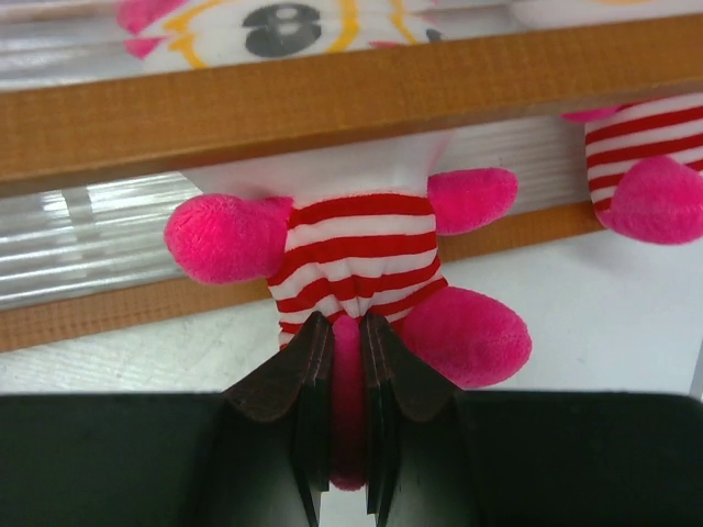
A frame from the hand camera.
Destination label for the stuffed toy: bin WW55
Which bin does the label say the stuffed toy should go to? Bin WW55
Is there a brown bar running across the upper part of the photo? Yes, there is.
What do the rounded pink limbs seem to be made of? They seem to be made of soft, plush fabric.
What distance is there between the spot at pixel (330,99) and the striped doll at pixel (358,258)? roughly 48 mm
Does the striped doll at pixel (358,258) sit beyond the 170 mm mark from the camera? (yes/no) no
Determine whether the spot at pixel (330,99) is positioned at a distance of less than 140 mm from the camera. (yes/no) yes
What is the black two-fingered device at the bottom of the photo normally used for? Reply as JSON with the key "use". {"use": "gripping and picking up objects"}
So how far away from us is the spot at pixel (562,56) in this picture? roughly 107 mm
